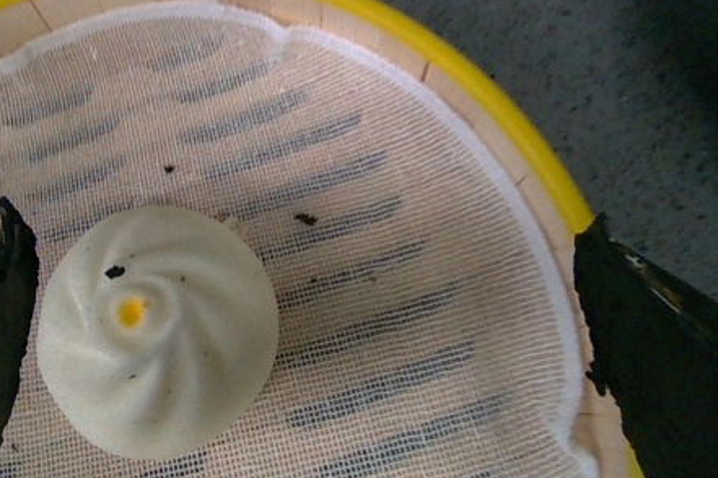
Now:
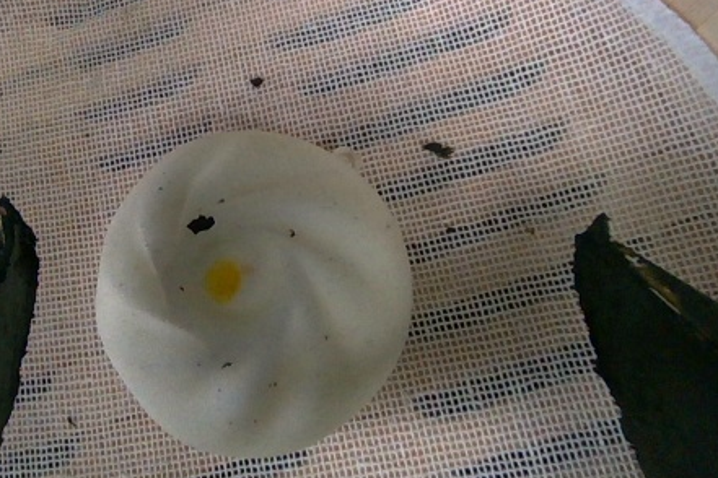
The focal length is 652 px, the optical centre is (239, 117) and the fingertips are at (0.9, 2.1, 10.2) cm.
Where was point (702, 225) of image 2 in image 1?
[491, 269]
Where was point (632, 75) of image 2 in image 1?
[441, 160]
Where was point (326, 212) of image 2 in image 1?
[209, 262]
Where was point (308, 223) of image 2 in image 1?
[195, 270]
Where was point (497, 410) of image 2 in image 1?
[347, 418]
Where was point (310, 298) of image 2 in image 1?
[194, 325]
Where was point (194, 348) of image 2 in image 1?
[108, 365]
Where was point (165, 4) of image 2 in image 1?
[99, 108]
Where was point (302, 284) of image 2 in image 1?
[188, 315]
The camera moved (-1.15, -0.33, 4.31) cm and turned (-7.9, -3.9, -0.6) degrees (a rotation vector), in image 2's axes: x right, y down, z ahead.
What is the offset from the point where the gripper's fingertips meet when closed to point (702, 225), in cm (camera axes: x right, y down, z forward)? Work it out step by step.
Match in image 1: (491, 269)
Lens distortion: small
Without the rotation = (491, 269) rotated by (7.9, 3.9, 0.6) degrees = (536, 182)
Disparity in x = 536 - 702 = -166 px
Pixels from centre = 536 - 239 = 297 px
Depth = (focal length · move right - pixels from centre · move ahead) / disparity = (652 · (-1.15) - 297 · 4.31) / (-166) = (-749.8 - 1280.07) / (-166) = -2029.87 / (-166) = 12.2 cm
Right of the camera = (x - centre x) · depth / focal length = (702 - 239) · 12.2 / 652 = 8.7 cm
Down from the camera = (y - centre y) · depth / focal length = (225 - 117) · 12.2 / 652 = 2.0 cm
Offset = (right, down, depth) - fingertips = (8.7, 2.0, 12.2) - (0.9, 2.1, 10.2) = (7.8, -0.1, 2.0) cm
Between the fingers? no
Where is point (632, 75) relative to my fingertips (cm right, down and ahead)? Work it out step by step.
Match in image 1: (441, 160)
Lens distortion: small
Without the rotation = (441, 160) rotated by (7.9, 3.9, 0.6) degrees = (491, 72)
Disparity in x = 491 - 632 = -141 px
Pixels from centre = 491 - 239 = 252 px
Depth = (focal length · move right - pixels from centre · move ahead) / disparity = (652 · (-1.15) - 252 · 4.31) / (-141) = (-749.8 - 1086.12) / (-141) = -1835.92 / (-141) = 13.0 cm
Right of the camera = (x - centre x) · depth / focal length = (632 - 239) · 13.0 / 652 = 7.8 cm
Down from the camera = (y - centre y) · depth / focal length = (75 - 117) · 13.0 / 652 = -0.8 cm
Offset = (right, down, depth) - fingertips = (7.8, -0.8, 13.0) - (0.9, 2.1, 10.2) = (6.9, -2.9, 2.8) cm
Between the fingers? no
